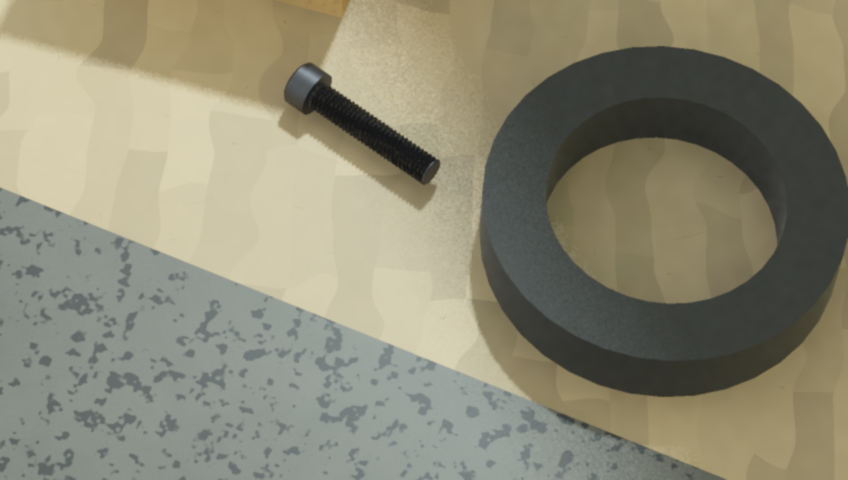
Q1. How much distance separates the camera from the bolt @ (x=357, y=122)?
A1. 89.0 centimeters

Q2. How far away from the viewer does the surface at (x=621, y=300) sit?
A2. 84.5 centimeters

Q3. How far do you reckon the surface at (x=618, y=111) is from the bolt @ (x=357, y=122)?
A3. 8.4 centimeters

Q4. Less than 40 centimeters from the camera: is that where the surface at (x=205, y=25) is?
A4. no

